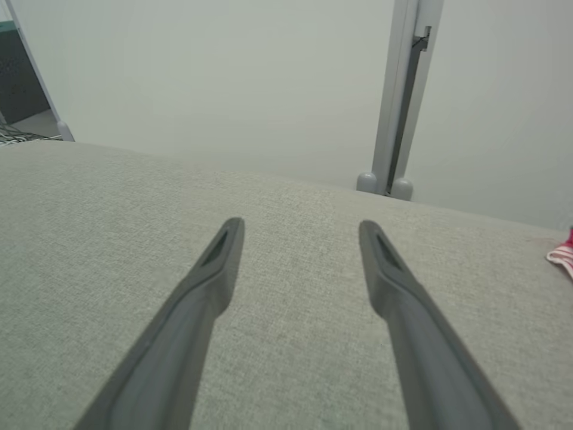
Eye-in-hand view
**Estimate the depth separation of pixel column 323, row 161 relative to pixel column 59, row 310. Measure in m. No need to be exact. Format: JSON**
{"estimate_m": 0.42}

